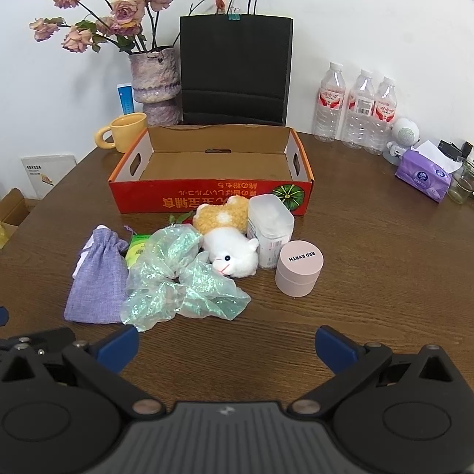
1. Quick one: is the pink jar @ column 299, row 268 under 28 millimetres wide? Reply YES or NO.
NO.
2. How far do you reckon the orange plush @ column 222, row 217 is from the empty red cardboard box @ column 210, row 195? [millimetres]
75 millimetres.
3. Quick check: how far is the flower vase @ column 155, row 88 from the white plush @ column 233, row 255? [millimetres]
534 millimetres.
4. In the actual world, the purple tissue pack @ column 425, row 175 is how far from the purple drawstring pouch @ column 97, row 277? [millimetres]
692 millimetres.
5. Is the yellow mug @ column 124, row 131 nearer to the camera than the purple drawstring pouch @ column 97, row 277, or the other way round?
The purple drawstring pouch.
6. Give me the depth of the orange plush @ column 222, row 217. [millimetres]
362 millimetres.
